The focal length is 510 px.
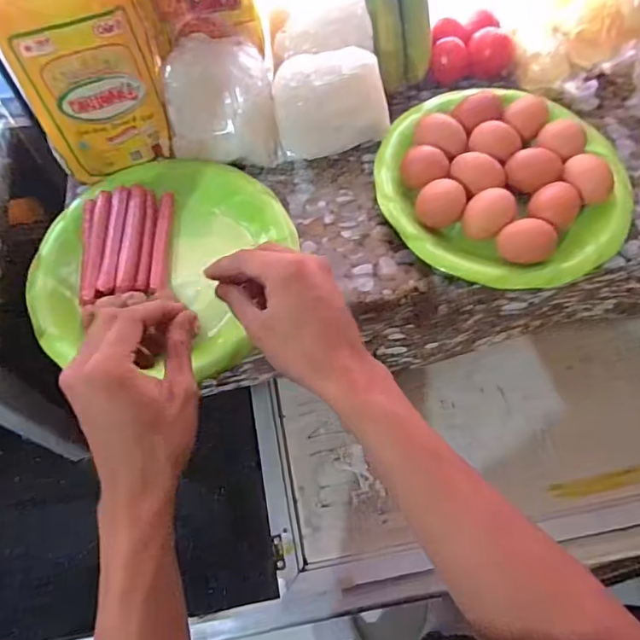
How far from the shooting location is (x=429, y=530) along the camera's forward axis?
1.082 feet

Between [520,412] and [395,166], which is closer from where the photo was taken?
[395,166]

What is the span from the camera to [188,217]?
521 millimetres

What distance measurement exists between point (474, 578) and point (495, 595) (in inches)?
0.58

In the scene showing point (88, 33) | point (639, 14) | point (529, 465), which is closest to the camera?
point (88, 33)

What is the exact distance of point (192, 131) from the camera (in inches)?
20.22

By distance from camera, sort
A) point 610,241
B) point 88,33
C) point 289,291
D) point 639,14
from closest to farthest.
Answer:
point 289,291 < point 88,33 < point 610,241 < point 639,14

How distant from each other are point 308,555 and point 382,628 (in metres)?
0.966

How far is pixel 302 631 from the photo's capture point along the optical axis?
1214 millimetres

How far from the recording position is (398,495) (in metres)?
0.336

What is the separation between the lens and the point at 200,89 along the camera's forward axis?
0.493 meters

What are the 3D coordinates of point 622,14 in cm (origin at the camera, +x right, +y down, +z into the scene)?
(31.2, -31.5, 52.8)

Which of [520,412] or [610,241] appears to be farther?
[520,412]

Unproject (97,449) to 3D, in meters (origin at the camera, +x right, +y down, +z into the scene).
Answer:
(-0.137, 0.080, 0.315)

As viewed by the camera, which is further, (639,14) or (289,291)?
(639,14)

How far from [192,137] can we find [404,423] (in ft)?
1.178

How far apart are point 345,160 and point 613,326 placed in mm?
434

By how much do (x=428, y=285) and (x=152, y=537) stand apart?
1.010 feet

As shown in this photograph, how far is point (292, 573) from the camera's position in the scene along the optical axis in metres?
0.562

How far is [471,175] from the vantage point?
49.1cm

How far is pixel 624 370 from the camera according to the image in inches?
27.17

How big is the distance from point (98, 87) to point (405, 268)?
0.324 metres

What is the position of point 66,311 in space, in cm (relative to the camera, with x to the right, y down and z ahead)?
(-22.5, -0.8, 45.3)
